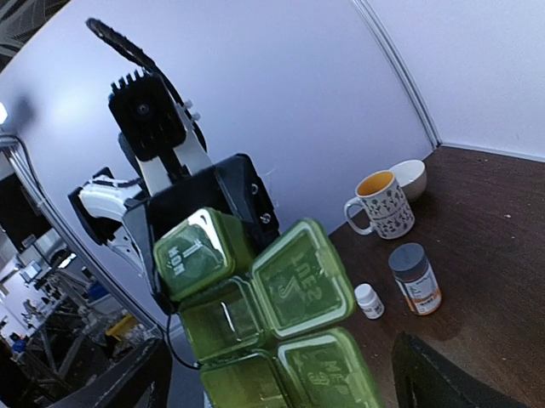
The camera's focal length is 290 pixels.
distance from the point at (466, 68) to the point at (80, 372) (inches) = 166.0
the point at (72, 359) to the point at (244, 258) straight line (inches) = 165.3
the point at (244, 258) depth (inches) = 4.3
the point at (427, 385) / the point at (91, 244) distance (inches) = 32.2
